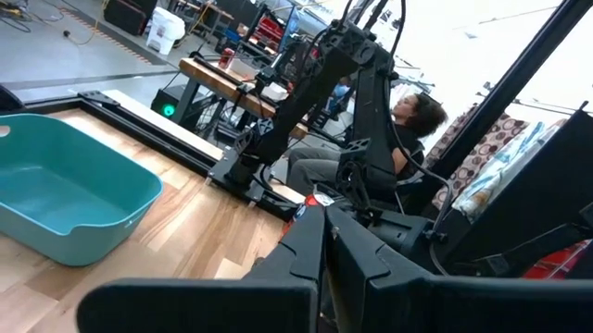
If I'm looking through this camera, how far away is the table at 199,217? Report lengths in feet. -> approximately 1.8 feet
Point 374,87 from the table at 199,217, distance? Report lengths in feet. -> approximately 1.2 feet
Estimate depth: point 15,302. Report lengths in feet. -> approximately 0.9 feet
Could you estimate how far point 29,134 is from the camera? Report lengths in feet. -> approximately 1.3 feet
